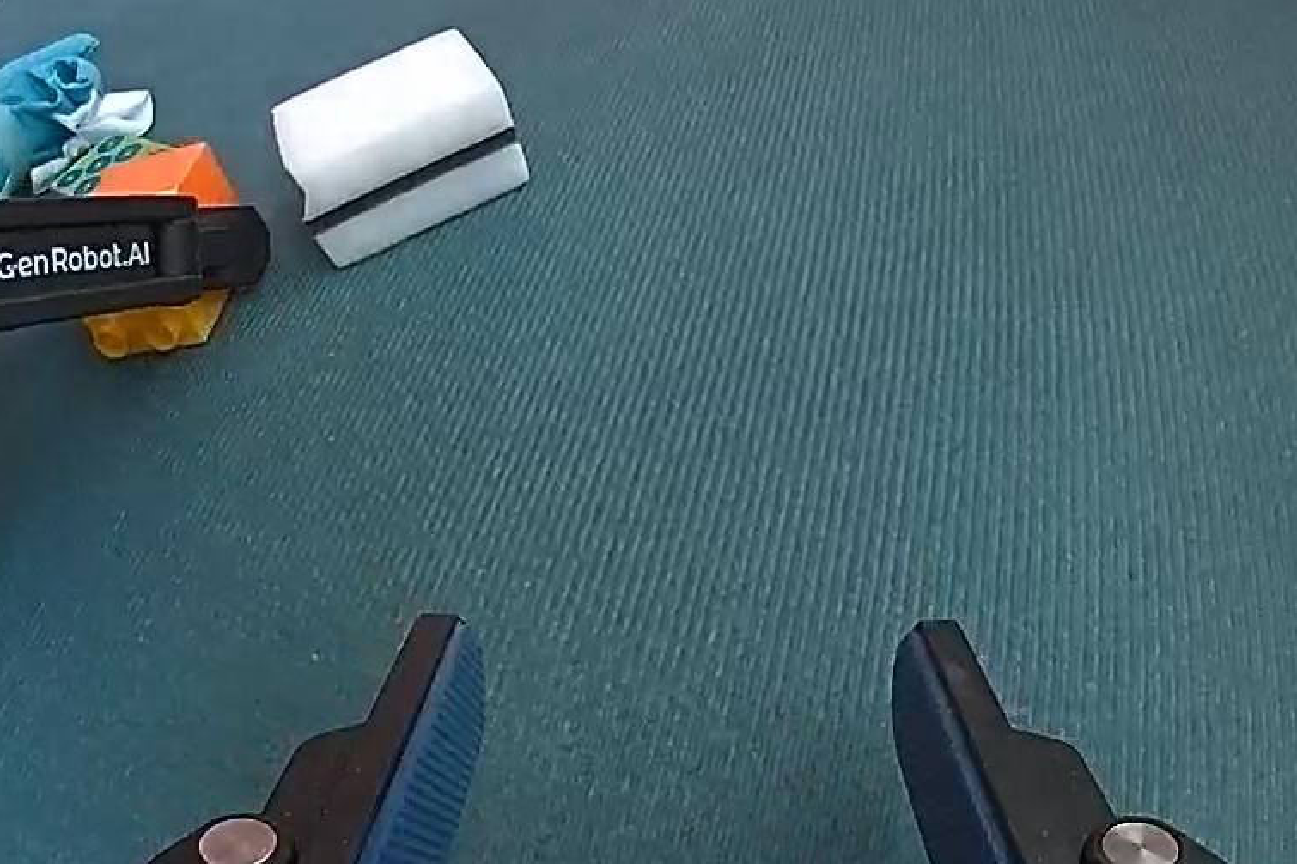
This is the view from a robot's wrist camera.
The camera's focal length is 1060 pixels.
Judging by the image, how wide do you think the white sponge is?
50 mm
How far does the white sponge lie from the point of view of this shot?
226 mm
